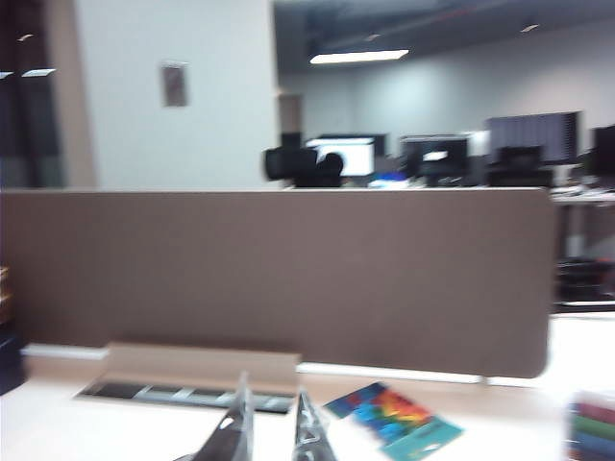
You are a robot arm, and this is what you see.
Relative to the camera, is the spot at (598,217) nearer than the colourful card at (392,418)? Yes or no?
No

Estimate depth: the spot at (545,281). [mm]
706 mm

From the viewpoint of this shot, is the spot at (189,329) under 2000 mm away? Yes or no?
Yes

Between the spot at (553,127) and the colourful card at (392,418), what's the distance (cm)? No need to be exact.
369 cm

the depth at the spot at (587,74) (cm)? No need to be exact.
451 cm

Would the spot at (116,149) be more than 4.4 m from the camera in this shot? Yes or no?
No

